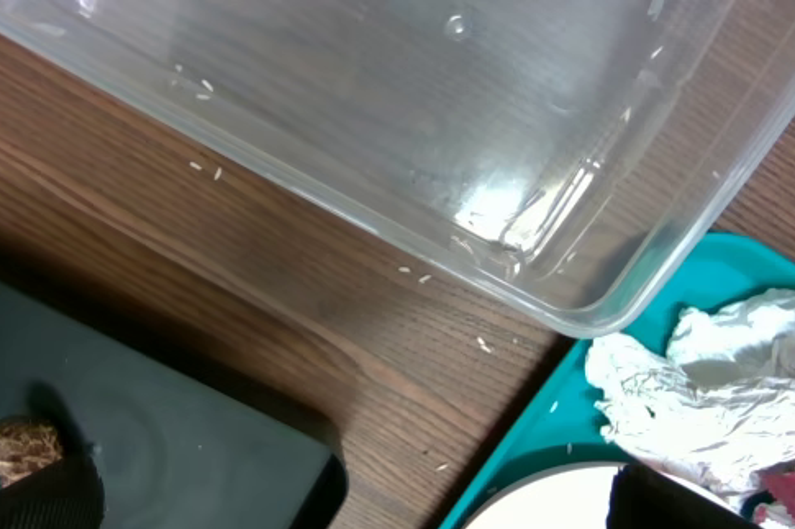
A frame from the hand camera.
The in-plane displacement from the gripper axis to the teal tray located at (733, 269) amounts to 18.9 centimeters right and 3.2 centimeters down.
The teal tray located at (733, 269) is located 25.9 centimeters from the end effector's fingertips.
